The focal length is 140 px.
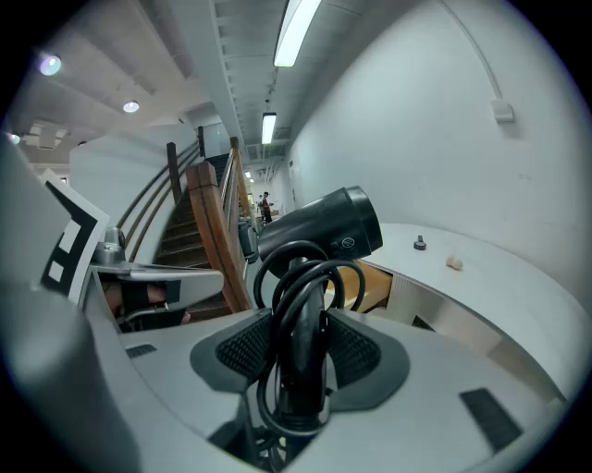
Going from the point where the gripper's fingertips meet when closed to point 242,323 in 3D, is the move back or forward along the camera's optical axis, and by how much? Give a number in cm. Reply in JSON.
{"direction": "back", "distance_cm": 3.2}

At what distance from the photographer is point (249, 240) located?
87.64 inches

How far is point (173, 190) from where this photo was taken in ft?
7.46

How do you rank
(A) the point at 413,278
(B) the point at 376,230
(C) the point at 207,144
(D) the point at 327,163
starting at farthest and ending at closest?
(C) the point at 207,144 > (D) the point at 327,163 > (A) the point at 413,278 > (B) the point at 376,230

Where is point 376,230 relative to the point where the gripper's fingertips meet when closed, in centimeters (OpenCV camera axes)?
(7.7, -6.0, 0.6)

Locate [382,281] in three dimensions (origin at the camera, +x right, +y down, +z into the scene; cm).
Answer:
(35.5, 17.9, 51.5)

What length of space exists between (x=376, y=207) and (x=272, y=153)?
13.374ft

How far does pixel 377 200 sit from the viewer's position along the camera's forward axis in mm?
1062

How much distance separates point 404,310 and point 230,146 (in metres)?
3.32

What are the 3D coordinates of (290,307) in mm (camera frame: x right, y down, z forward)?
(-5, 51, 97)

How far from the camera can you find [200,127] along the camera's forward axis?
3.23 meters

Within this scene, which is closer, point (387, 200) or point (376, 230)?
point (376, 230)

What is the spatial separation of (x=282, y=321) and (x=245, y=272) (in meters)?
2.00

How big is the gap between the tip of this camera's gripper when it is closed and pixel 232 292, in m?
1.04

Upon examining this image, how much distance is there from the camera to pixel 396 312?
46.3cm

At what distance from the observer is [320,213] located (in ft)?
0.39

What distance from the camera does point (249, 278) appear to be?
1.93 metres

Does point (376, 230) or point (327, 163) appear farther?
point (327, 163)

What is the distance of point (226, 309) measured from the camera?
46.31 inches

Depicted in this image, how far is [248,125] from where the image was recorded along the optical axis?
2311mm

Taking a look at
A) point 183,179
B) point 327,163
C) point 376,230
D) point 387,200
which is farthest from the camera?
point 183,179

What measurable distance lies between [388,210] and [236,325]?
1.21 meters

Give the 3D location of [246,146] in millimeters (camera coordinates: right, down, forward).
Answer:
(-1272, -2317, 3022)

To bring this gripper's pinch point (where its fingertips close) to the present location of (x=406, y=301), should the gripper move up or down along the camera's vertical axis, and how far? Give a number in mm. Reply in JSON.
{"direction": "down", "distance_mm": 188}

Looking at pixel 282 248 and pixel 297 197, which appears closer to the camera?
pixel 282 248

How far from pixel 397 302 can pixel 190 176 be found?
1247mm

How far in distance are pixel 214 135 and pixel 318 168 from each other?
13.103ft
